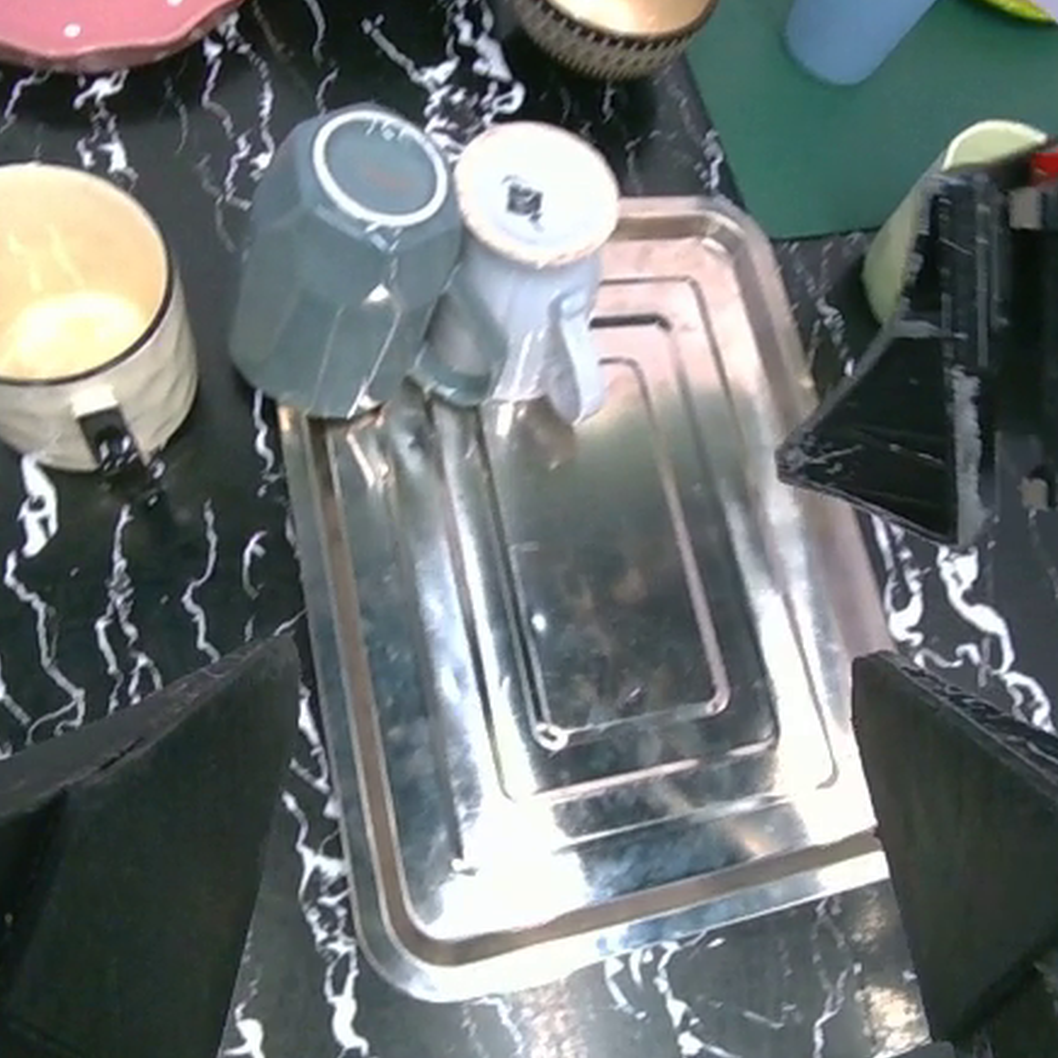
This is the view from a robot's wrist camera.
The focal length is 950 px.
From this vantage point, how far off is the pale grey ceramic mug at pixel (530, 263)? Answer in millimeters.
About 361 millimeters

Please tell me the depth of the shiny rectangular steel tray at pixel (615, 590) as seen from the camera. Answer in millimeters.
About 429 millimeters

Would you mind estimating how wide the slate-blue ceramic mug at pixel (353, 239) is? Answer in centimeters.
About 7.3 centimeters

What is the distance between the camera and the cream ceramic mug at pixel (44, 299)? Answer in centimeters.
About 38.7 centimeters

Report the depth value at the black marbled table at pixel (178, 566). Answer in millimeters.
About 385 millimeters

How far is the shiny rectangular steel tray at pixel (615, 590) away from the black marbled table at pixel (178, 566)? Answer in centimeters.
About 18.5 centimeters

